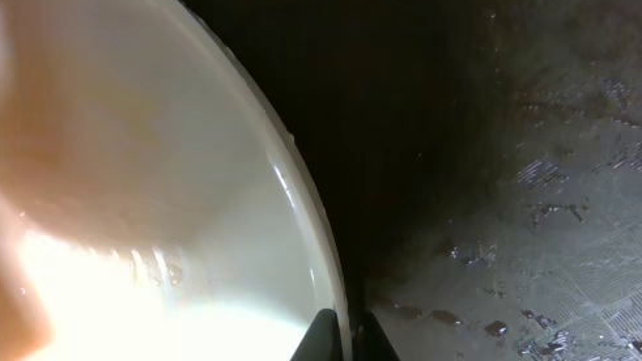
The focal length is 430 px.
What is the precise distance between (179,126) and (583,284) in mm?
96

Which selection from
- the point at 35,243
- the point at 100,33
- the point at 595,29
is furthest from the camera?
the point at 35,243

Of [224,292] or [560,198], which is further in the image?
[224,292]

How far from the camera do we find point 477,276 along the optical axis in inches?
3.52

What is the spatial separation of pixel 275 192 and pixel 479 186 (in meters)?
0.045

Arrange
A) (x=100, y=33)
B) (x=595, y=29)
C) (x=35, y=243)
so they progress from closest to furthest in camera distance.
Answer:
(x=595, y=29)
(x=100, y=33)
(x=35, y=243)

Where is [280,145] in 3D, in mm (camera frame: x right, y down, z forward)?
(-9, -8, 94)

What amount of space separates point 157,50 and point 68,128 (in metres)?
0.037

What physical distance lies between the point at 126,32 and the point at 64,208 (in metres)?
0.056

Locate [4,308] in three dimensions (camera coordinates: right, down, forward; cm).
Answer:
(-10.1, 4.1, 14.2)

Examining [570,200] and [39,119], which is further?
[39,119]

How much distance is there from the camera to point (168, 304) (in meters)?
0.122

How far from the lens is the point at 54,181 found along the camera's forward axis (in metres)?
0.122

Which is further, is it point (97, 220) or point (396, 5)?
point (97, 220)

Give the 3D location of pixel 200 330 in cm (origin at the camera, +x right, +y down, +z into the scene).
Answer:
(-3.3, 4.2, 12.1)

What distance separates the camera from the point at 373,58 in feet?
0.270

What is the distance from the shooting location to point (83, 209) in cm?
12.2

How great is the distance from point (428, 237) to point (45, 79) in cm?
10.4

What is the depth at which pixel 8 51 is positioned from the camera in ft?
0.370

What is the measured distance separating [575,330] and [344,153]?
6.1cm

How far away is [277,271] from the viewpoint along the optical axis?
0.347 ft

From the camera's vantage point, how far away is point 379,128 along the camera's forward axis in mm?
86

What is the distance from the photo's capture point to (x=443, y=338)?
0.097 m
